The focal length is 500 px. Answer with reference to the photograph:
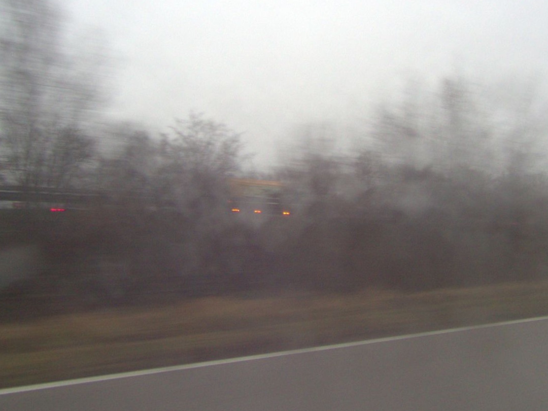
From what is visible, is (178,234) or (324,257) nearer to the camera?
(178,234)

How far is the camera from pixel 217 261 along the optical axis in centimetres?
1122

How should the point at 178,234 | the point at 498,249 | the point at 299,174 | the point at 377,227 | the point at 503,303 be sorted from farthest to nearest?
the point at 498,249 > the point at 377,227 > the point at 299,174 > the point at 178,234 > the point at 503,303

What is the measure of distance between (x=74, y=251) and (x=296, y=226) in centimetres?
559

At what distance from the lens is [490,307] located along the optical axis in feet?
29.4

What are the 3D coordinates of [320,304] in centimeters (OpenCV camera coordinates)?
(83, 172, 900)

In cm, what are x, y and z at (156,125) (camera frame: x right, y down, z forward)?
(-375, -246, 1594)

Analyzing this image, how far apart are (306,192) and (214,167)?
4663mm

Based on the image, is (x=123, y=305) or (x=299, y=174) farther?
(x=299, y=174)

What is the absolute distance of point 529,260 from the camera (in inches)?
676

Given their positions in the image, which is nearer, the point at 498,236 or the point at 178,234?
the point at 178,234

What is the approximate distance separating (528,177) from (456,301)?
1102cm

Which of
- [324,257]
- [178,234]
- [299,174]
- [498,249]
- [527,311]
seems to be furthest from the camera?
[498,249]

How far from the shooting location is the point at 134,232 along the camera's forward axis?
34.7 ft

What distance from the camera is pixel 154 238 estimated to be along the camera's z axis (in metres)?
10.8

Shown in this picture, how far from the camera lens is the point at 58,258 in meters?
10.0

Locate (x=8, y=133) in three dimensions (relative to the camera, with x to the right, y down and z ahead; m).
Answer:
(-5.44, -1.42, 10.15)

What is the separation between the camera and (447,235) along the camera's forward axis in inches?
599

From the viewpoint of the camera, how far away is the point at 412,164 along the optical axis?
57.3 ft

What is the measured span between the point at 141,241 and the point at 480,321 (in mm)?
7011

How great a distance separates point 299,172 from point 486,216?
24.6ft

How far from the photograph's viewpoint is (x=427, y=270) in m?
14.0

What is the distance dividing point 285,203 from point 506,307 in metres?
7.10
